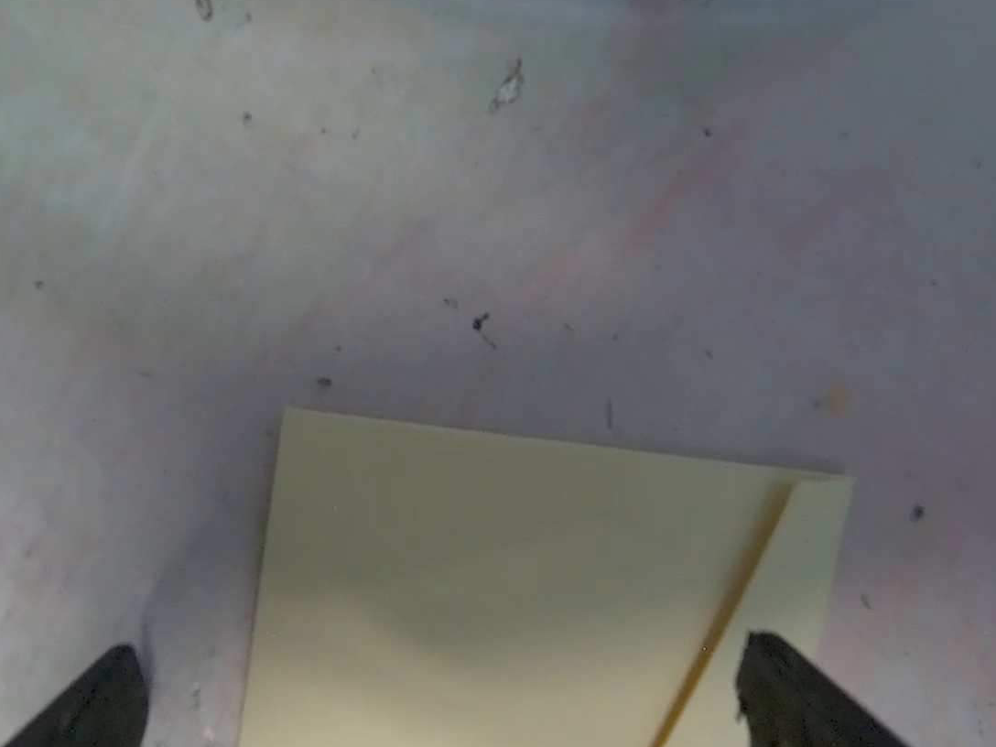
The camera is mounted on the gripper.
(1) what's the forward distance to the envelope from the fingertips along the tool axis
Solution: 17 millimeters in the pointing direction.
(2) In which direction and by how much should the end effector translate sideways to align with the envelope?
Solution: Should be 16 millimeters right.
